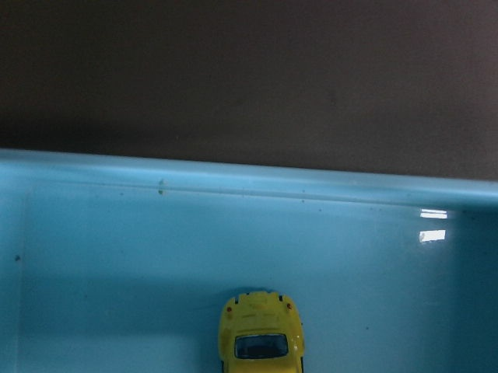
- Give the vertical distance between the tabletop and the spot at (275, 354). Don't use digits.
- five centimetres
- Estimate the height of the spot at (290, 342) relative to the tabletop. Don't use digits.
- four centimetres
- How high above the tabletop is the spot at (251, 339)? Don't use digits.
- four centimetres
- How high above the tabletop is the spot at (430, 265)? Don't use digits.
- zero centimetres
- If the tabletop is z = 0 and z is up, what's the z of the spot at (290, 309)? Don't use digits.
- two centimetres
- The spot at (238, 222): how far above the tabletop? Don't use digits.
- zero centimetres
